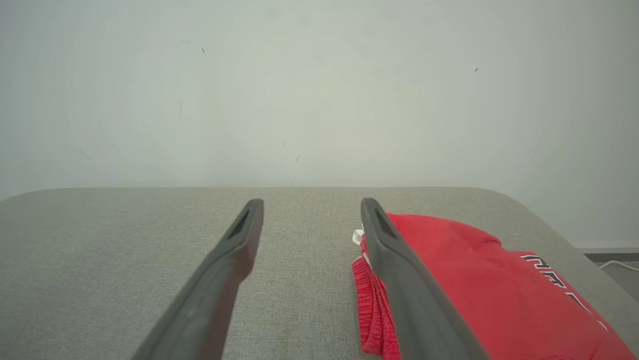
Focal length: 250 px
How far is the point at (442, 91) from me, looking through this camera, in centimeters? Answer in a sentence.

The point at (442, 91) has a depth from the camera of 50.1 centimeters.

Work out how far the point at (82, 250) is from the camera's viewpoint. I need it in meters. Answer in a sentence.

Measured from the camera, the point at (82, 250) is 0.300 meters away.

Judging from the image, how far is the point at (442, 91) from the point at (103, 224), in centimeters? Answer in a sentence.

In the real scene, the point at (442, 91) and the point at (103, 224) are separated by 64.6 centimeters, point to point.

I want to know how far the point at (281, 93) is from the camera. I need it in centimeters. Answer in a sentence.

The depth of the point at (281, 93) is 52.2 centimeters.

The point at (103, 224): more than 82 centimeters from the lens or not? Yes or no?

no

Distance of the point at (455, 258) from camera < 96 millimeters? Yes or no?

no

